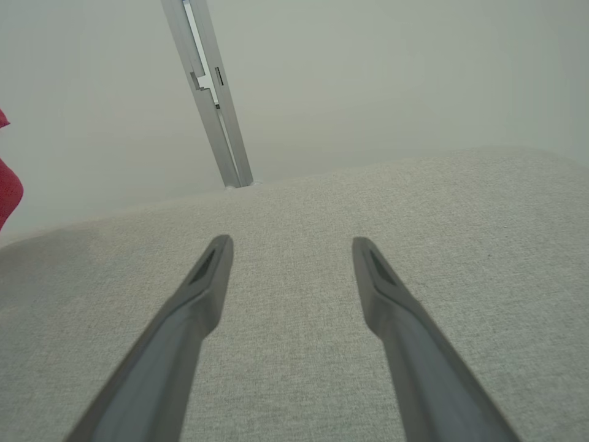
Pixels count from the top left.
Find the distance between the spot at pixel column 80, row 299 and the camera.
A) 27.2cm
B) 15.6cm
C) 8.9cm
A
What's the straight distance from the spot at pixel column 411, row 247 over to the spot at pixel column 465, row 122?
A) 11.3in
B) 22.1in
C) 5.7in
B
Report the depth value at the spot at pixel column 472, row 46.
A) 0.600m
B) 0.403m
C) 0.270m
A
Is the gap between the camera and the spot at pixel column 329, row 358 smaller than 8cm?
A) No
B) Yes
A
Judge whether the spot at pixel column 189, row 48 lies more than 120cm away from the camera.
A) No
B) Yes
A
